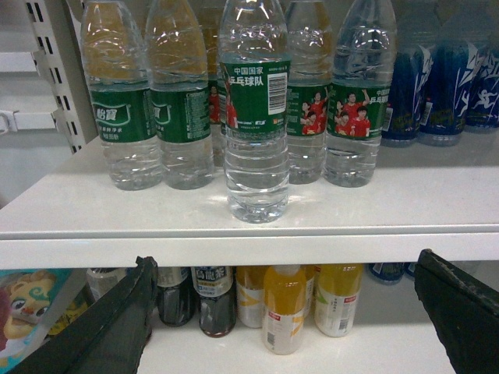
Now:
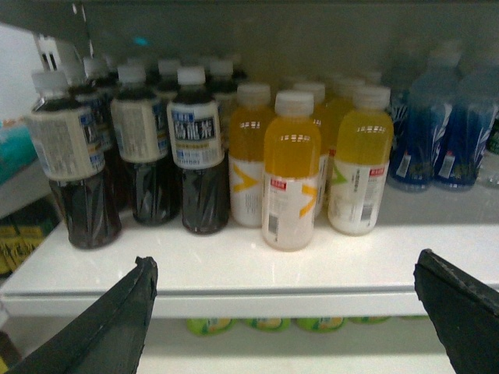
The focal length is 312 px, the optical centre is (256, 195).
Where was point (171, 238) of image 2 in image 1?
[192, 340]
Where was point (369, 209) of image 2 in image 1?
[346, 322]
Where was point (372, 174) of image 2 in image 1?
[347, 301]
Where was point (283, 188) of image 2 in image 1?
[278, 319]
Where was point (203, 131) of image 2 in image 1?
[218, 274]
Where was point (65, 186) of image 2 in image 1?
hidden
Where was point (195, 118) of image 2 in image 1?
[212, 268]
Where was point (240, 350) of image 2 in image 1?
out of view
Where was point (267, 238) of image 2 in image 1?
[266, 345]
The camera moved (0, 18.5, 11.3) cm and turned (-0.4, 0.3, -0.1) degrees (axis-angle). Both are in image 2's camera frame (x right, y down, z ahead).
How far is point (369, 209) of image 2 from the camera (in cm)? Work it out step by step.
Same point in image 1: (346, 322)
Lens distortion: small
Without the rotation = (346, 322) rotated by (0.4, -0.3, 0.1) degrees = (344, 319)
Shift in y = 319 - 209 = 110 px
Pixels from centre = 319 - 195 = 124 px
Depth = (focal length × move down - pixels from centre × move ahead) / shift = (312 × 18.5 - 124 × 11.3) / 110 = (5772 - 1401.2) / 110 = 4370.8 / 110 = 39.7 cm
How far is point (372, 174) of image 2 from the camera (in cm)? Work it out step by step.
Same point in image 1: (347, 301)
Lens distortion: small
Without the rotation = (347, 301) rotated by (0.4, -0.3, 0.1) degrees = (345, 299)
Shift in y = 299 - 174 = 125 px
Pixels from centre = 299 - 195 = 104 px
Depth = (focal length × move down - pixels from centre × move ahead) / shift = (312 × 18.5 - 104 × 11.3) / 125 = (5772 - 1175.2) / 125 = 4596.8 / 125 = 36.8 cm
